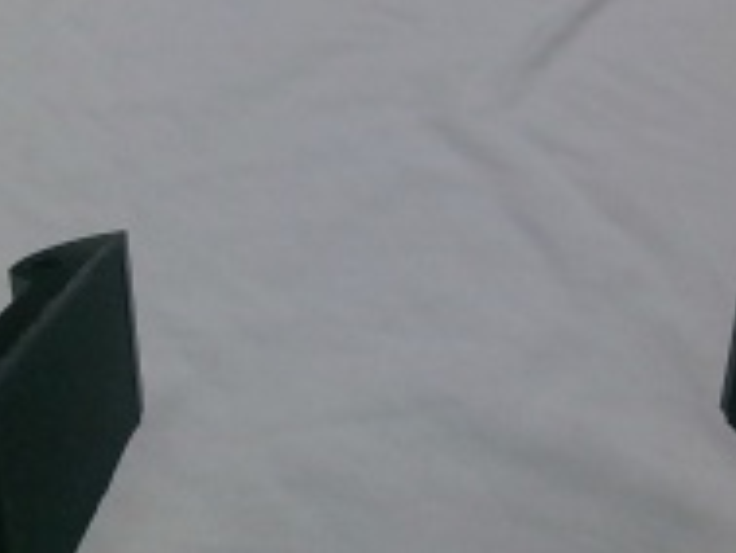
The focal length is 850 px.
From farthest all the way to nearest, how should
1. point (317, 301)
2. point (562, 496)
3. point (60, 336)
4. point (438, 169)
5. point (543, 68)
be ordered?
point (543, 68)
point (438, 169)
point (317, 301)
point (562, 496)
point (60, 336)

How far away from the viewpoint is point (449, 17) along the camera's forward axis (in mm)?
274

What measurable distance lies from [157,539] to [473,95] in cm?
15.4

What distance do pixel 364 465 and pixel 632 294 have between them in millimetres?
76

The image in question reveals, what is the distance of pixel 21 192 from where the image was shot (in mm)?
201

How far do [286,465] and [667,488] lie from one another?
70 millimetres

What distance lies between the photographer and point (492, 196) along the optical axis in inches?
8.32

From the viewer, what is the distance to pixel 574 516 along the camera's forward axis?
150 millimetres

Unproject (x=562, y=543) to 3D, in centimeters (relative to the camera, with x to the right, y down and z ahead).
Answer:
(3.4, 4.6, 14.6)

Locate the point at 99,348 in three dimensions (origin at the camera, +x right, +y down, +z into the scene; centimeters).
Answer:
(-2.8, 0.7, 8.8)

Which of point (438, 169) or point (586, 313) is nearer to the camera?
point (586, 313)

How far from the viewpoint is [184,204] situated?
0.20 m

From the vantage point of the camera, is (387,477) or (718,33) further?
(718,33)

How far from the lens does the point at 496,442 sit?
0.525 feet

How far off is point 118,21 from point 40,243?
3.96 inches

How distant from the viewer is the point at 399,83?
245 millimetres

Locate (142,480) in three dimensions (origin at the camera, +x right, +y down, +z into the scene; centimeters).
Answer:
(-4.0, 3.6, 14.9)

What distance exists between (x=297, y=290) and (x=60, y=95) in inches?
3.87

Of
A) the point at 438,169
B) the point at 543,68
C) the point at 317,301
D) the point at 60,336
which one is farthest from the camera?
the point at 543,68

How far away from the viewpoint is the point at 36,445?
73 millimetres

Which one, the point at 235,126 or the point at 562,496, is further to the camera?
the point at 235,126

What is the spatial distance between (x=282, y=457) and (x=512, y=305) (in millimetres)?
62

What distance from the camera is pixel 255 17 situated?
0.27 m
